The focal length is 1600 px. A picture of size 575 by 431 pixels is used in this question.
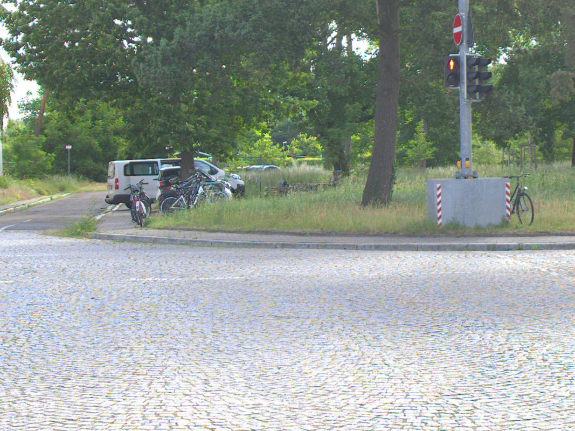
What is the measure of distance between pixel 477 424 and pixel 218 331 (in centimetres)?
525

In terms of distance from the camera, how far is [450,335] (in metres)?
13.9

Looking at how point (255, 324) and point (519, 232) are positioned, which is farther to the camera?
point (519, 232)

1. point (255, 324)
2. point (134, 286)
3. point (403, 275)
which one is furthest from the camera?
point (403, 275)

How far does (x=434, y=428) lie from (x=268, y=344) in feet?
13.7

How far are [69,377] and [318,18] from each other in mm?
24178

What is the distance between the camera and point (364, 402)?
10035 mm

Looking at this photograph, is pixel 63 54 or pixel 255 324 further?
pixel 63 54

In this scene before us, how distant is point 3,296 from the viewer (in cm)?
1857

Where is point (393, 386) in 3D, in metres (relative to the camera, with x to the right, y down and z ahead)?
(0.71, 1.14, 10.76)

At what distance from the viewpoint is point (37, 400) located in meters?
10.1

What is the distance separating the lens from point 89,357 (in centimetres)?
1240

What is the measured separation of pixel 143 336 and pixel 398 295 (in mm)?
4780

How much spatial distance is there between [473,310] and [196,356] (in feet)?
14.8

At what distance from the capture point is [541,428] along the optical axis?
929 cm

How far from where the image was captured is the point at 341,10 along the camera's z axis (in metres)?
38.5

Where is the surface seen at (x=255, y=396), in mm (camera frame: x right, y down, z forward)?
(-206, 1166, 10341)

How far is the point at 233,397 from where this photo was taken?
33.9 feet

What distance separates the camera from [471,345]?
1309cm

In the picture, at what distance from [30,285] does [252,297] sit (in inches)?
131

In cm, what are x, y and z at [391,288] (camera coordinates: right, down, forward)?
(124, 86, 1893)

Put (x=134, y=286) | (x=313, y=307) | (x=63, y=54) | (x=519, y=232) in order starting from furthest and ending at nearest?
(x=63, y=54)
(x=519, y=232)
(x=134, y=286)
(x=313, y=307)
